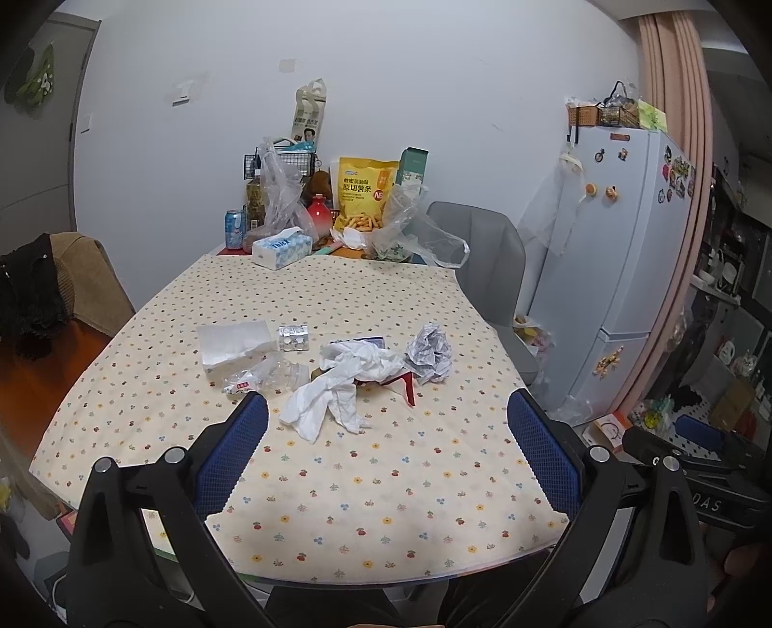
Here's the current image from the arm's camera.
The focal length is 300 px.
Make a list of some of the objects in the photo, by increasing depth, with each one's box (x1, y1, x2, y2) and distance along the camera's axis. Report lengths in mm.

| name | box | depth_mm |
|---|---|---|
| crumpled white tissue | [280, 341, 404, 442] | 300 |
| crumpled white tissue | [197, 320, 276, 369] | 309 |
| clear plastic bag | [223, 353, 310, 395] | 324 |
| crumpled white tissue | [405, 323, 452, 385] | 385 |
| clear plastic bag | [370, 184, 469, 268] | 628 |
| tissue pack | [252, 229, 312, 270] | 649 |
| blue drink can | [224, 209, 246, 249] | 737 |
| clear plastic bag | [243, 138, 317, 253] | 791 |
| yellow snack bag | [334, 157, 399, 231] | 918 |
| crumpled white tissue | [331, 227, 367, 250] | 929 |
| white refrigerator | [529, 127, 696, 418] | 989 |
| clear plastic bag | [547, 395, 593, 427] | 995 |
| green box | [396, 147, 428, 188] | 1055 |
| gray chair | [427, 201, 538, 385] | 1197 |
| clear plastic bag | [517, 152, 586, 312] | 1238 |
| clear plastic bag | [512, 315, 554, 385] | 1318 |

